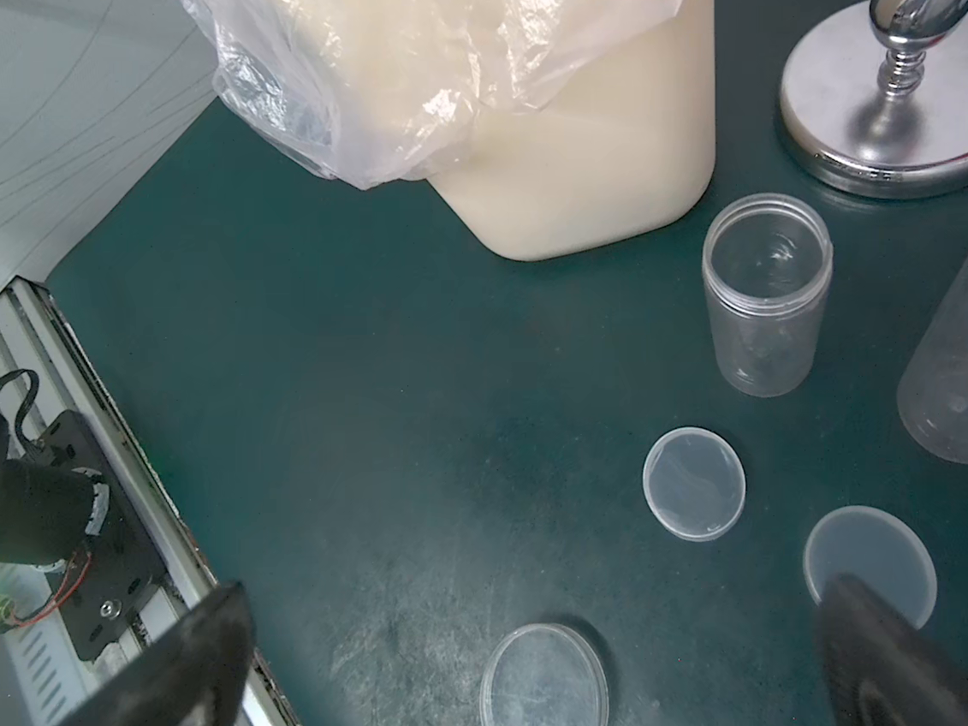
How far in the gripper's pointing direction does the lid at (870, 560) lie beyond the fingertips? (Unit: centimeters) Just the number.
13.8
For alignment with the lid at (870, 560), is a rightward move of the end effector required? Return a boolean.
True
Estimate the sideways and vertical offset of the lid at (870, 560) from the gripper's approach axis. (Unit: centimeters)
16.7 to the right and 15.3 down
